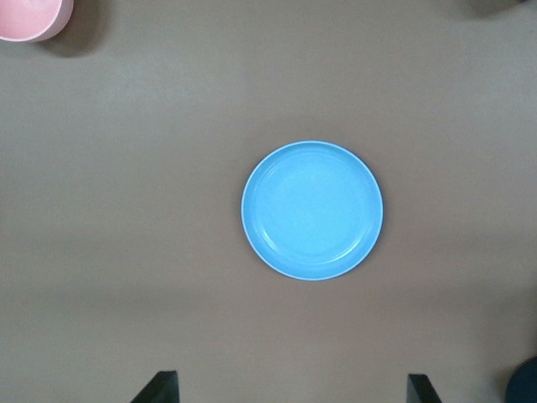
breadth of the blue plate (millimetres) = 204
